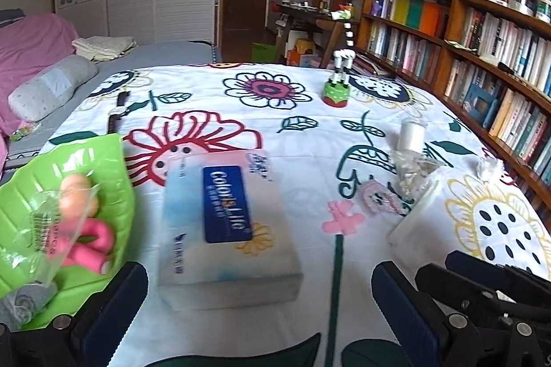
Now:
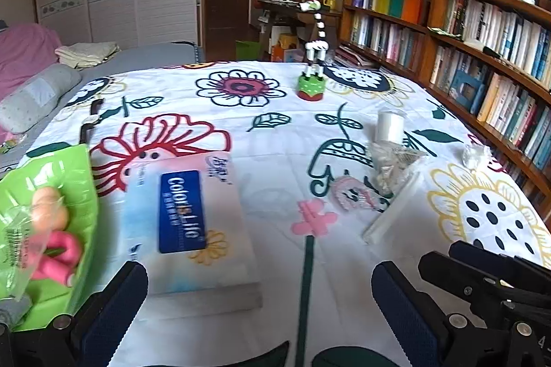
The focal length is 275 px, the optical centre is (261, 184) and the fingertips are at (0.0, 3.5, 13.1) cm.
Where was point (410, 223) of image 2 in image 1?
[429, 228]
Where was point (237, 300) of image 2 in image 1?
[277, 291]
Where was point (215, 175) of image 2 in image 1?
[257, 172]
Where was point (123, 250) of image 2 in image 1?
[167, 239]
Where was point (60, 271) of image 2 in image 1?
[93, 259]
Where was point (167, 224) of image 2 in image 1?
[212, 215]
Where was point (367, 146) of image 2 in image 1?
[390, 153]
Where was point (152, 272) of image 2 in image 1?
[197, 261]
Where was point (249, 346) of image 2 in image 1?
[283, 337]
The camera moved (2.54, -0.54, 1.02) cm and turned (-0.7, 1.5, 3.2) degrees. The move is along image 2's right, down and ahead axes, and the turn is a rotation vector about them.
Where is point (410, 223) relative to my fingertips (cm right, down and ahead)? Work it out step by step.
Match in image 1: (429, 228)
Lens distortion: too large to triangulate
Depth by eye ≈ 24.7 cm
Right of the camera ≈ 15.1 cm
Down from the camera ≈ 3.9 cm
From the fingertips = (right, down, depth) - fingertips = (15.1, 3.9, 24.7) - (0.0, 3.5, 13.1) = (15.1, 0.4, 11.6) cm
Between the fingers? no
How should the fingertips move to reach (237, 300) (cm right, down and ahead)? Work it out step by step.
Match in image 1: (277, 291)
Lens distortion: small
Corrected for the turn = (277, 291) rotated by (0.7, -1.5, -3.2) degrees = (276, 286)
Disparity in x = 276 - 237 = 39 px
Pixels from centre = 276 - 261 = 15 px
Depth = (focal length * move right - pixels from centre * move ahead) / disparity = (275 * 2.54 - 15 * 1.02) / 39 = (698.5 - 15.3) / 39 = 683.2 / 39 = 17.5 cm
Right of the camera ≈ -1.6 cm
Down from the camera ≈ 7.9 cm
From the fingertips = (right, down, depth) - fingertips = (-1.6, 7.9, 17.5) - (0.0, 3.5, 13.1) = (-1.6, 4.4, 4.4) cm
Between the fingers? no
